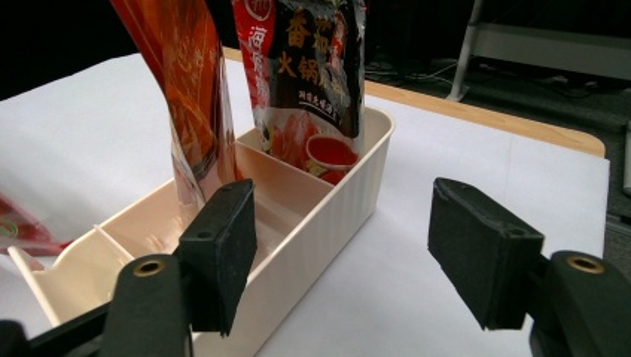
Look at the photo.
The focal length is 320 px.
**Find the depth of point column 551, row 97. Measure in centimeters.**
about 169.9 cm

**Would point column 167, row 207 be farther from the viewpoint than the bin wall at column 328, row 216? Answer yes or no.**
yes

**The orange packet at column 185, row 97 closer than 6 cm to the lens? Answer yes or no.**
no

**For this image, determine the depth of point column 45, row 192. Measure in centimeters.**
about 34.3 cm

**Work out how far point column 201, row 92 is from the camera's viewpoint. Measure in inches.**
about 4.8 in

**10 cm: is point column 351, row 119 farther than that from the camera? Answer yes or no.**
yes

